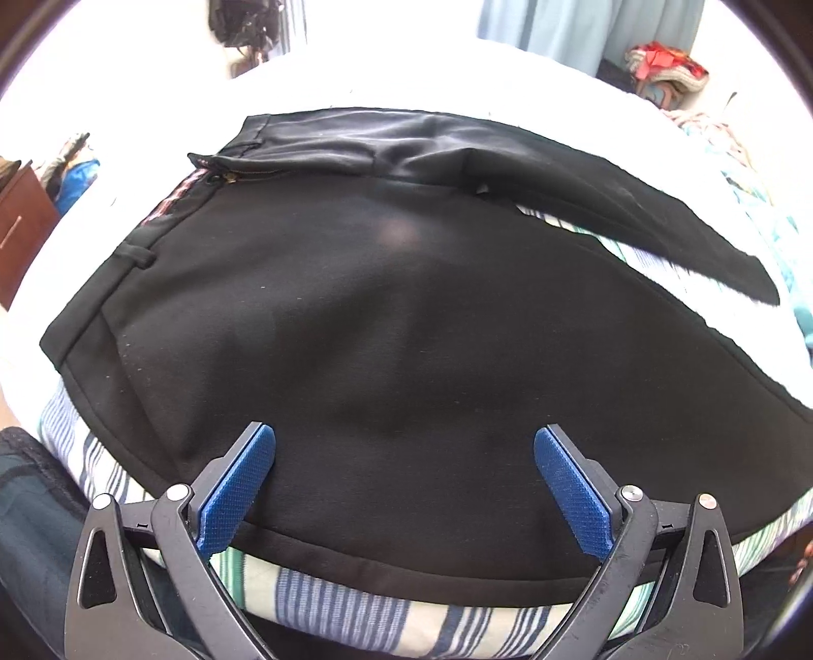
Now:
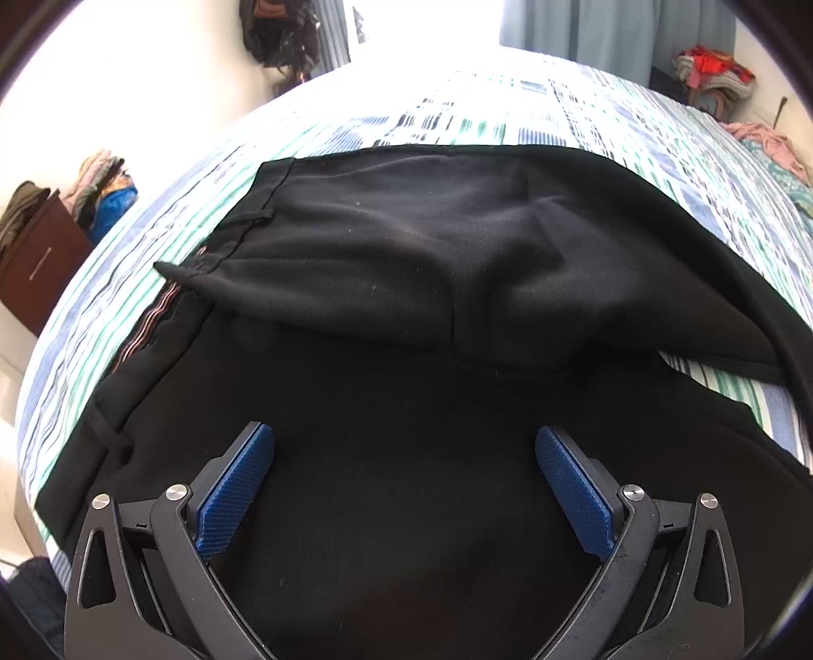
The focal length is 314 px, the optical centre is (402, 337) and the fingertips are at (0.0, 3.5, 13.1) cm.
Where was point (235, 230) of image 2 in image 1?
[236, 149]
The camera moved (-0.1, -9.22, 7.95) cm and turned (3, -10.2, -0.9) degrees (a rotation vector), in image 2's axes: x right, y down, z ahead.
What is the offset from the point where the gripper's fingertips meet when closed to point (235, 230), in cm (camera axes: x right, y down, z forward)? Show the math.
In image 1: (236, 149)
Lens distortion: too large to triangulate
Estimated depth ≈ 16.7 cm
Right of the camera ≈ -10.4 cm
Down from the camera ≈ -6.6 cm
From the fingertips = (right, down, depth) - fingertips = (-10.4, -6.6, 16.7) - (0.0, 3.5, 13.1) = (-10.4, -10.1, 3.6) cm
If I closed now, would that point be between the fingertips? no
